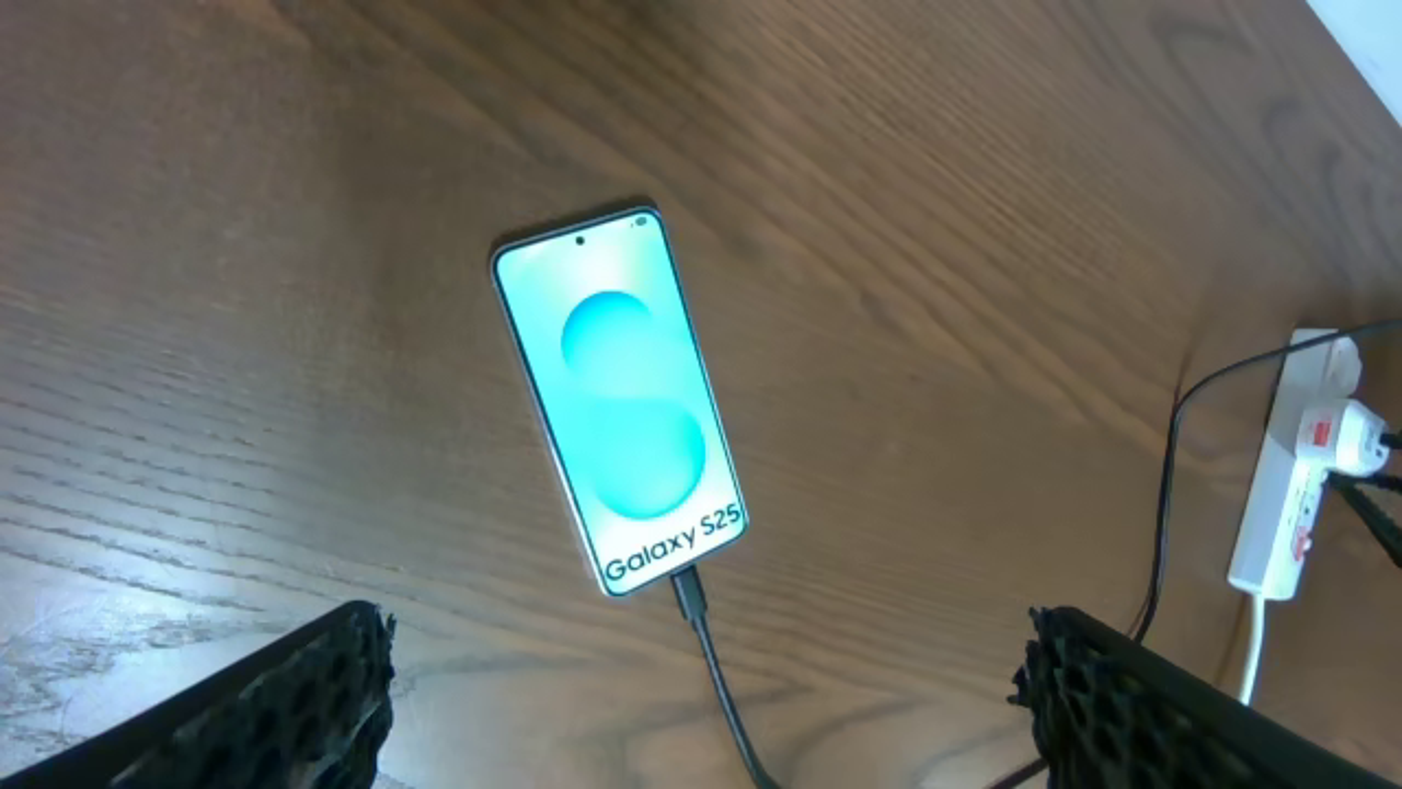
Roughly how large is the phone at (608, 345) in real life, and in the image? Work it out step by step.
True span ≈ 14.3 cm
Edge pixels: (570, 226), (681, 566)
Apparent span = √((681 - 570)² + (566 - 226)²) = 358 px
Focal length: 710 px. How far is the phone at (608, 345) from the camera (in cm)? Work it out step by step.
Distance from the camera = focal length · true span / apparent span = 710 · 14.3 / 358 = 28.4 cm
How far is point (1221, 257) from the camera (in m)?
0.489
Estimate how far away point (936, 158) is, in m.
0.354
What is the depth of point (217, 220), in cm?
21.7
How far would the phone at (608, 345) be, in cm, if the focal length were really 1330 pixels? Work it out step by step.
Distance from the camera = focal length · true span / apparent span = 1330 · 14.3 / 358 = 53.1 cm
